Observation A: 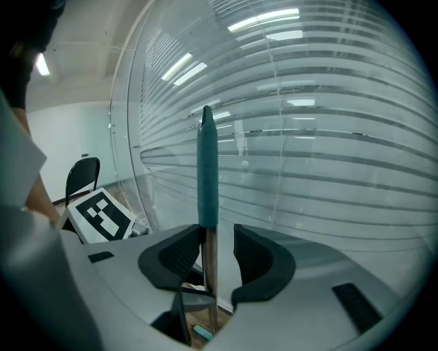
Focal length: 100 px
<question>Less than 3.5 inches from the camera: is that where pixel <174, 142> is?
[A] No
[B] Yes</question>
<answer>A</answer>
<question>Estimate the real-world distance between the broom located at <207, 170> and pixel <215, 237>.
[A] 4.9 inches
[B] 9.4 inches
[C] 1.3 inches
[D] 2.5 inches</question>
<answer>D</answer>
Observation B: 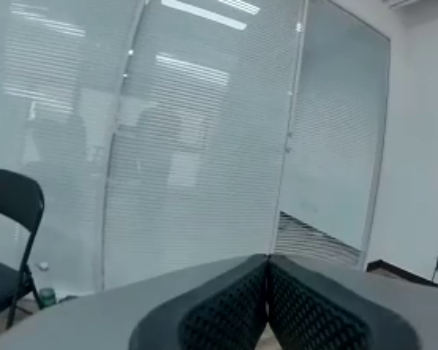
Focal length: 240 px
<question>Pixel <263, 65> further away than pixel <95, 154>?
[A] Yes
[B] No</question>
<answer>A</answer>
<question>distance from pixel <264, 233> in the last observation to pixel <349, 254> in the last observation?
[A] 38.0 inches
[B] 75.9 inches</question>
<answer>A</answer>
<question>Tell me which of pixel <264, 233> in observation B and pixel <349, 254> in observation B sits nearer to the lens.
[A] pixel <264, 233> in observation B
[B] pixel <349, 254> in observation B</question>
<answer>A</answer>
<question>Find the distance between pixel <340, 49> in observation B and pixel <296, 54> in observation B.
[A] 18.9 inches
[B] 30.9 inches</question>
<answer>A</answer>
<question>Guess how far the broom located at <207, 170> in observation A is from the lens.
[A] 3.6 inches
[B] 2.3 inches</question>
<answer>A</answer>
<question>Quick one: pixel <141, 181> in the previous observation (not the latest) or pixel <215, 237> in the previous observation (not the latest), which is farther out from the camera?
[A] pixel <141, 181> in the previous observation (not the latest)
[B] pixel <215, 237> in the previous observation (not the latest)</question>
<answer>A</answer>
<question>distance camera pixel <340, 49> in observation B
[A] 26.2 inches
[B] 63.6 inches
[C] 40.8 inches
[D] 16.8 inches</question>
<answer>B</answer>
